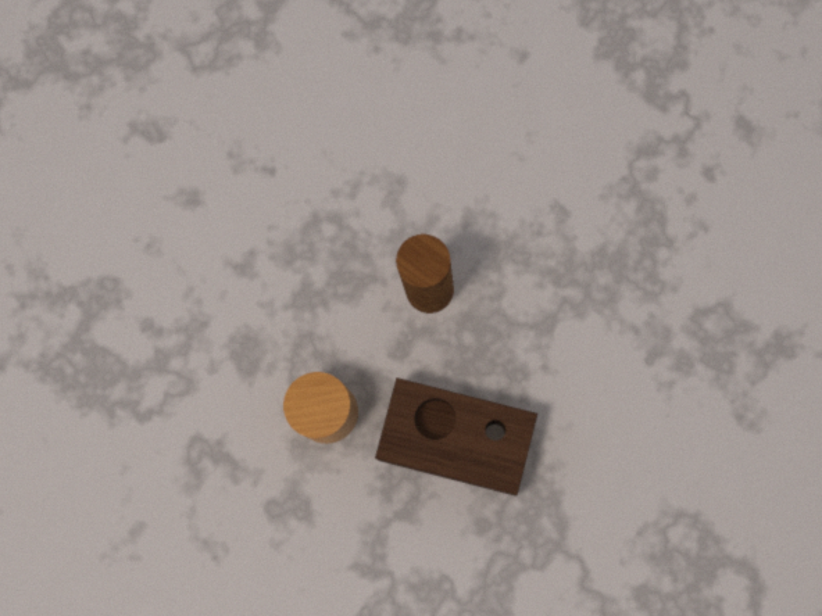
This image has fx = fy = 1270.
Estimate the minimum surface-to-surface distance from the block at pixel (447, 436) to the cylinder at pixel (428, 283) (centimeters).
4

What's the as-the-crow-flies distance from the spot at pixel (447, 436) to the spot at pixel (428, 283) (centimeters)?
8

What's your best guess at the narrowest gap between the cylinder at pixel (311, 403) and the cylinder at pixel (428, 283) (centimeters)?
6

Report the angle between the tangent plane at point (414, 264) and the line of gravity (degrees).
90

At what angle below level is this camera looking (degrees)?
80

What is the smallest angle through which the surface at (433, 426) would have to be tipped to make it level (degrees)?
0

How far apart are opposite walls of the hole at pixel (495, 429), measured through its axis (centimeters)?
1

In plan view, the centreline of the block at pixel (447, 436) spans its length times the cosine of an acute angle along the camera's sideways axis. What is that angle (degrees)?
15

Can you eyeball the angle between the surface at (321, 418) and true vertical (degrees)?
90

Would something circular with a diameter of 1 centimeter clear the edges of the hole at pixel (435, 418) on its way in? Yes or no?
yes

